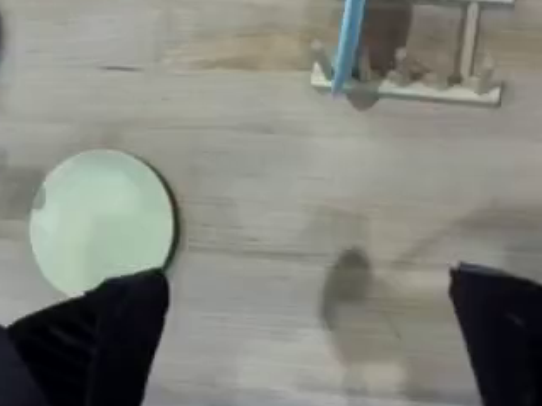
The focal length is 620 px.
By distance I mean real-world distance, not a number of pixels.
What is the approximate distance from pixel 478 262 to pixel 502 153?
0.075 metres

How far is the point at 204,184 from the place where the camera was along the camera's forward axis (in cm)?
46.0

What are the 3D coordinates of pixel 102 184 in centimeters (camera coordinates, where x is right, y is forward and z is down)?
(-12.7, 47.9, -1.4)

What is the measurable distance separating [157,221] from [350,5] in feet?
0.721

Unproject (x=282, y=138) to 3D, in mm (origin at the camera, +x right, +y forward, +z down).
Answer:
(9, 449, -46)

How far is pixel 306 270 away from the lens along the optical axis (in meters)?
0.437

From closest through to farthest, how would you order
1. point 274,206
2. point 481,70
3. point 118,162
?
point 481,70, point 274,206, point 118,162

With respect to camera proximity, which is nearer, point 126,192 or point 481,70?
point 481,70

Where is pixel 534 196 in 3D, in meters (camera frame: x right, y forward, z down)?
(0.175, 0.406, -0.005)

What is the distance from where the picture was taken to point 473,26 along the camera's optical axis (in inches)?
16.48

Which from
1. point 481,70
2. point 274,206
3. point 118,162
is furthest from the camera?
point 118,162

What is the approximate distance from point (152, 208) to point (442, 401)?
24.9cm

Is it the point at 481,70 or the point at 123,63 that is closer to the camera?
the point at 481,70

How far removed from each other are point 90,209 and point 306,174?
0.550ft

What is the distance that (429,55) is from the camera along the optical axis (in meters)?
0.429

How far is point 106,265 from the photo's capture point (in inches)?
18.62

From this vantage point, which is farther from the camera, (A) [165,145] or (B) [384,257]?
(A) [165,145]

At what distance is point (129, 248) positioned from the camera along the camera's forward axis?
1.541 ft

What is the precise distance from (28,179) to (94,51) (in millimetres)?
111

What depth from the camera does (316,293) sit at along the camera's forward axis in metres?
0.434

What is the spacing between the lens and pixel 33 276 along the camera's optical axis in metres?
0.487

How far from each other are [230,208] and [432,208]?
144mm

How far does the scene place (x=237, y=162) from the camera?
17.96 inches
